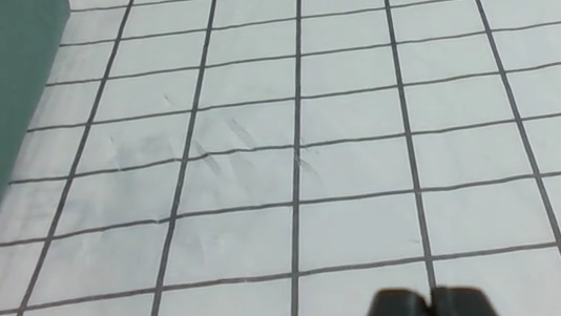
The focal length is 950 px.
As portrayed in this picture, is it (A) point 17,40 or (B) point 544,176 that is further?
(A) point 17,40

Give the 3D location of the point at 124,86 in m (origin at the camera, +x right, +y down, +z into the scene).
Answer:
(-0.077, -0.036, 0.486)

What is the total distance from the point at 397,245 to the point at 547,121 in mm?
99

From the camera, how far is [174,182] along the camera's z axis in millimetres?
413

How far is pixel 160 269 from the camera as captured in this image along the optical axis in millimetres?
369

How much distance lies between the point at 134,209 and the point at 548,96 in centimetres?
18.8

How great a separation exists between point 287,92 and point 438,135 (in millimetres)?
85

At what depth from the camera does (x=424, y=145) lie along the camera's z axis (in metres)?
0.407

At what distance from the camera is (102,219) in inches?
15.71

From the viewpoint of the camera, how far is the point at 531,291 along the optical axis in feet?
1.071

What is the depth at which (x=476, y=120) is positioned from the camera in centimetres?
41.6

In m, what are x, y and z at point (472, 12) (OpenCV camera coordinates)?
(0.102, -0.078, 0.497)

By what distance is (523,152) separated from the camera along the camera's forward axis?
391 millimetres

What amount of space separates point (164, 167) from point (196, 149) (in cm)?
1.7

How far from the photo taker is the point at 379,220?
371 millimetres

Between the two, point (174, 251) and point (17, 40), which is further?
point (17, 40)

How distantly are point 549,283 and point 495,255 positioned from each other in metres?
0.025

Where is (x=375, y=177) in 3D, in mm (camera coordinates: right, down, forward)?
(39, 8, 393)

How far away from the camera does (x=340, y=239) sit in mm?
366

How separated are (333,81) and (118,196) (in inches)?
4.65
